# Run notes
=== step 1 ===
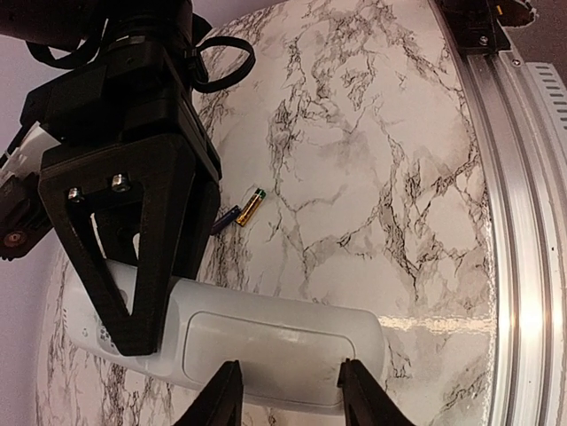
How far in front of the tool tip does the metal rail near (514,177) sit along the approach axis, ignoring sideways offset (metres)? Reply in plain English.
Looks like 0.142 m.

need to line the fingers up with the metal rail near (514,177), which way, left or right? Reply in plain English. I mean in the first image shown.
Right, no doubt.

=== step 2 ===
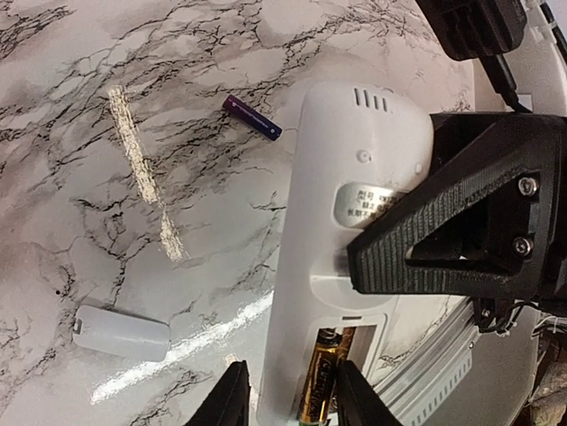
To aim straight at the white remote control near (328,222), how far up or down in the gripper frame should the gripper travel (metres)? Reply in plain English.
Target offset 0.053 m up.

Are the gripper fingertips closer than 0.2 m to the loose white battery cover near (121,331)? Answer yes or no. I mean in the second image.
Yes.

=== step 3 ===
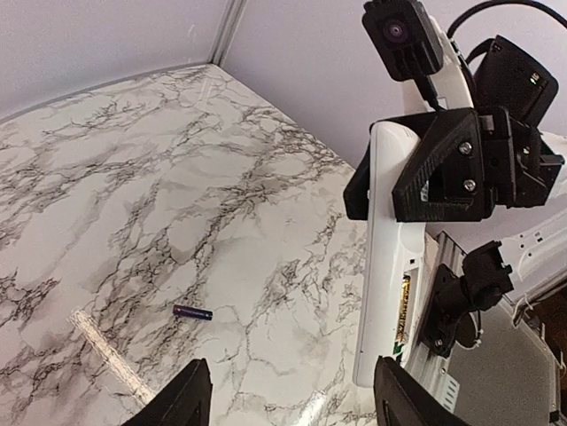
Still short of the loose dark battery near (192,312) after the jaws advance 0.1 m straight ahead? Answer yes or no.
Yes.

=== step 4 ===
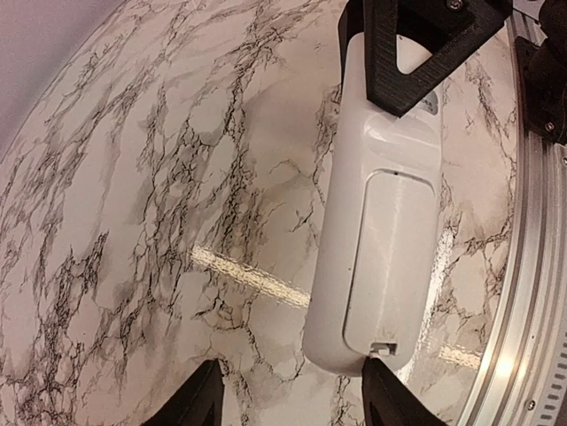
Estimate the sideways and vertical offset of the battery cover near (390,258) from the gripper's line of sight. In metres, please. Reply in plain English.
0.032 m to the right and 0.037 m up, roughly.

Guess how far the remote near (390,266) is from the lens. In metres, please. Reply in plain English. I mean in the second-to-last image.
The remote near (390,266) sits about 0.124 m away.

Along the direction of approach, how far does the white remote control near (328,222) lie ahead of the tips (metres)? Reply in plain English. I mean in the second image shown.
The white remote control near (328,222): 0.009 m.

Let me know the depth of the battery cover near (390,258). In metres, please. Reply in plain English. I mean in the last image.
Looks like 0.093 m.

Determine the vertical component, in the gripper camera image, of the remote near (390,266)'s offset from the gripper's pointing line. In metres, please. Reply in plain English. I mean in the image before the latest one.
Nudge it 0.017 m up.

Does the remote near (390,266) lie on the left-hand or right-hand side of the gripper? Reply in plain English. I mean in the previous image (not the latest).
Right, as far as I can tell.

